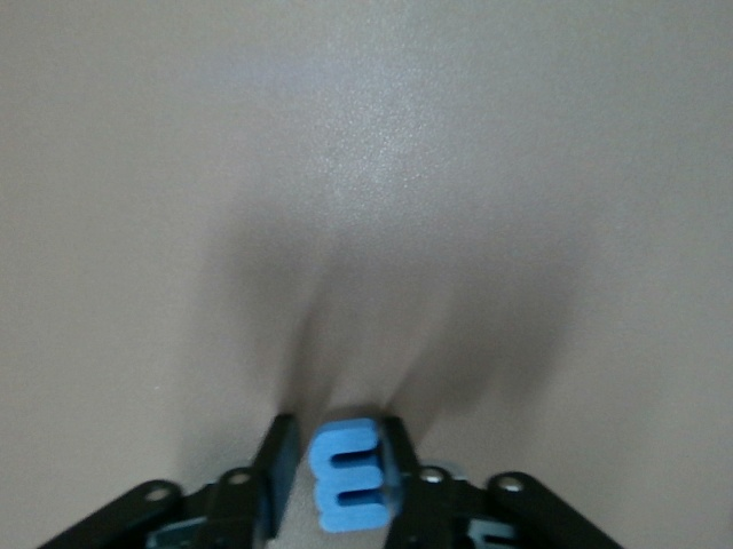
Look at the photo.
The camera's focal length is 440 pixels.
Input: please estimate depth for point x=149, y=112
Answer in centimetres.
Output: 14.7 centimetres
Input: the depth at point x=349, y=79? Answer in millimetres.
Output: 144 millimetres
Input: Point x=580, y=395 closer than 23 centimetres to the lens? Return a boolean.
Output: true
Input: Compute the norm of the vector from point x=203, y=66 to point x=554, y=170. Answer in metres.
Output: 0.120 metres
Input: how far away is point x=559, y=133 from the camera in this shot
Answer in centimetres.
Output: 14.3 centimetres
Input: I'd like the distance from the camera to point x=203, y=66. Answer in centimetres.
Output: 14.5 centimetres
